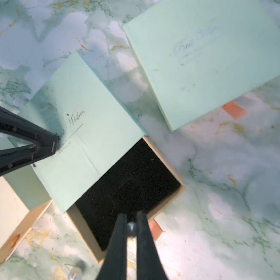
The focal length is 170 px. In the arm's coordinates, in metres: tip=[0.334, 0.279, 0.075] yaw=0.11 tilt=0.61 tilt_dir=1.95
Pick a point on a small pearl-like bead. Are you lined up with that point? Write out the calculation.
Small pearl-like bead: pixel (131, 226)
Spot straight below the gripper: (134, 203)
Error right in the image ~ 0.005 m
Error up in the image ~ 0.003 m
Image right, in the arm's axes = (cos(yaw), sin(yaw)) = (cos(0.11), sin(0.11)) = (0.994, 0.110)
Image up, in the arm's axes = (-sin(yaw), cos(yaw)) = (-0.110, 0.994)
Move = error right * image right + error up * image up = 0.005 * (0.994, 0.110) + 0.003 * (-0.110, 0.994) = (0.005, 0.004) m
Target = tip + move = (0.334, 0.279) + (0.005, 0.004) = (0.339, 0.283) m
Distance to move = sqrt(0.005**2 + 0.004**2) = 0.006 m
Lined up (within 0.02 m)? 0.006 < 0.02, so yes
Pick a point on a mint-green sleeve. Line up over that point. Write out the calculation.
Mint-green sleeve: pixel (84, 127)
Spot straight below the gripper: (134, 203)
Error right in the image ~ -0.039 m
Error up in the image ~ 0.057 m
Image right, in the arm's axes = (cos(yaw), sin(yaw)) = (cos(0.11), sin(0.11)) = (0.994, 0.110)
Image up, in the arm's axes = (-sin(yaw), cos(yaw)) = (-0.110, 0.994)
Move = error right * image right + error up * image up = -0.039 * (0.994, 0.110) + 0.057 * (-0.110, 0.994) = (-0.045, 0.052) m
Target = tip + move = (0.334, 0.279) + (-0.045, 0.052) = (0.289, 0.331) m
Distance to move = sqrt((-0.045)**2 + 0.052**2) = 0.069 m
Lined up already (within 0.02 m)? 0.069 >= 0.02, so no
